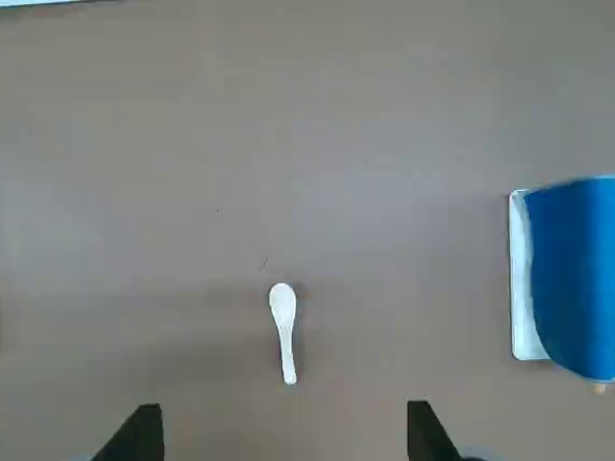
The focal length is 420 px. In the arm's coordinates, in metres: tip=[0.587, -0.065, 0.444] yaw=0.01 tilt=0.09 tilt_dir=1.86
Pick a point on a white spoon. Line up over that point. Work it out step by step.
White spoon: pixel (282, 297)
Going straight down, the gripper lands at: (314, 287)
Offset right in the image ≈ -0.043 m
Offset up in the image ≈ -0.012 m
Image right, in the arm's axes = (cos(yaw), sin(yaw)) = (cos(0.01), sin(0.01)) = (1.000, 0.010)
Image up, in the arm's axes = (-sin(yaw), cos(yaw)) = (-0.010, 1.000)
Move = offset right · image right + offset up · image up = -0.043 · (1.000, 0.010) + (-0.012) · (-0.010, 1.000) = (-0.043, -0.012) m
New position = tip + move = (0.587, -0.065) + (-0.043, -0.012) = (0.544, -0.077) m
Distance to move = √((-0.043)² + (-0.012)²) = 0.045 m
Lined up to begin with (within 0.02 m)? 0.045 ≥ 0.02, so no
